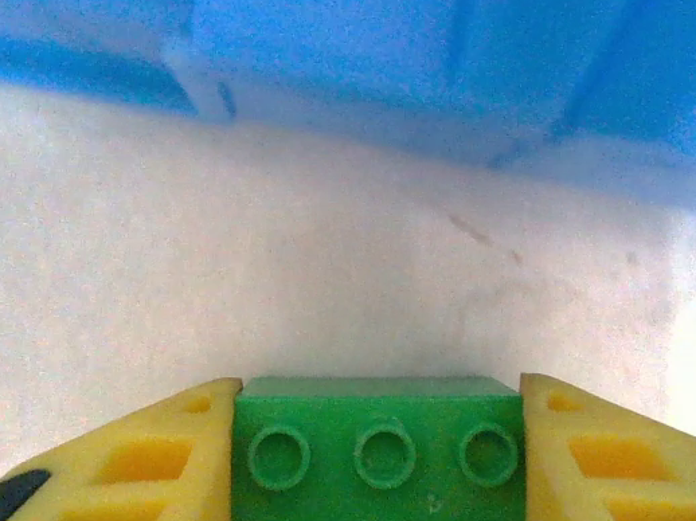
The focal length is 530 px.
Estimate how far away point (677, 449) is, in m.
0.07
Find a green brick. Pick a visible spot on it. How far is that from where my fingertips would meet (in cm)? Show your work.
Where the fingertips would meet: pixel (378, 412), depth ≈ 9.3 cm
Green brick: pixel (356, 455), depth ≈ 7.2 cm
Forward = object depth - fingertip depth = 7.2 - 9.3 = -2.1 cm
Right of the fingertips ≈ -0.3 cm
Down from the fingertips ≈ -0.2 cm
Total distance = √(forward² + right² + down²) = √((-2.1)² + (-0.3)² + (-0.2)²) = 2.1 cm
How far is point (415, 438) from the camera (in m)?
0.07
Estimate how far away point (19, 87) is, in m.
0.10
